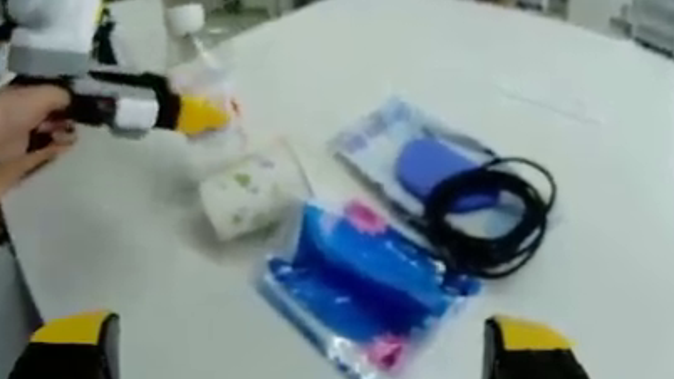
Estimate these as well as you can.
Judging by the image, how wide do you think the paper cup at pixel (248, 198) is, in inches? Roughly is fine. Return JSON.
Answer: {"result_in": 2}
